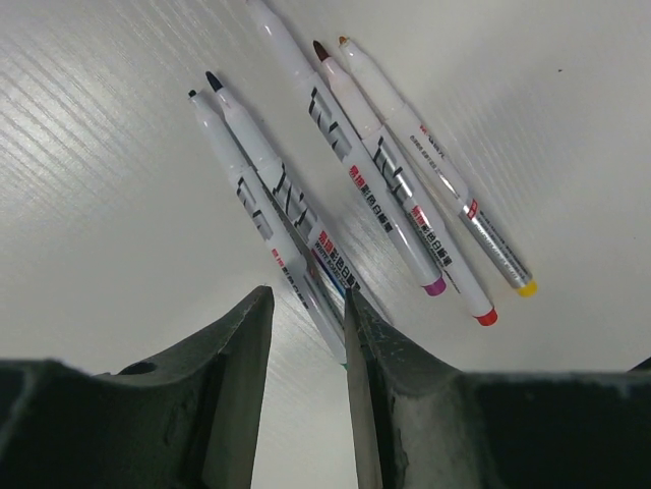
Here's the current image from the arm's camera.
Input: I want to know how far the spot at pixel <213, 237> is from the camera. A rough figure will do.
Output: 15 cm
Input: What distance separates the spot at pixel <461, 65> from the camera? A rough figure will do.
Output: 14 cm
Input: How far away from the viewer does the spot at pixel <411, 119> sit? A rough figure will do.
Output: 14 cm
